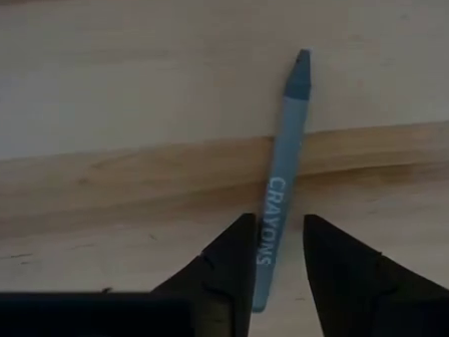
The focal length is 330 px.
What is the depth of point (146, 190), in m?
0.11
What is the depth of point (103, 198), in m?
0.11
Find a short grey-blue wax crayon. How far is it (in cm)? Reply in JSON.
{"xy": [280, 182], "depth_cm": 10.5}
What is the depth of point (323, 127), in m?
0.10
